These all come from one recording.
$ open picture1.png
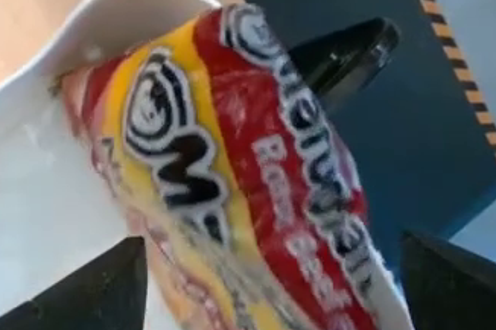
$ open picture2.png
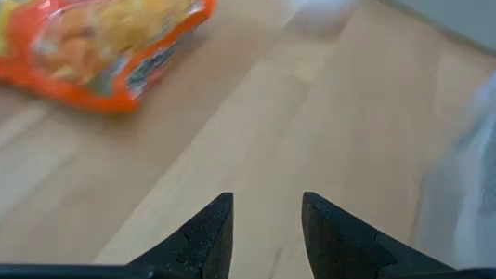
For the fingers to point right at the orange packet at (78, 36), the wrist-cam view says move up.
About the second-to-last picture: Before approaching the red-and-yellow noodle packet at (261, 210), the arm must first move zero centimetres to the left and two centimetres up.
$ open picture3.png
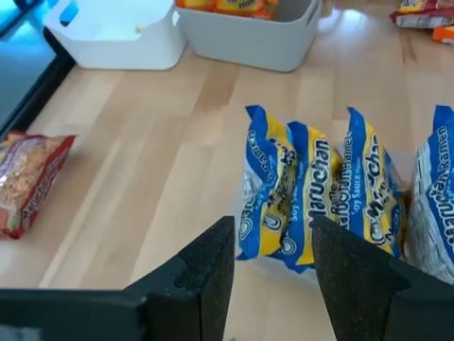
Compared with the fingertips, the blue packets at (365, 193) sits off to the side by eight centimetres to the right.
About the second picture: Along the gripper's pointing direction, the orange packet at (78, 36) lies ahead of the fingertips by seven centimetres.
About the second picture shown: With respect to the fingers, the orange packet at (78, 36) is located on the left.
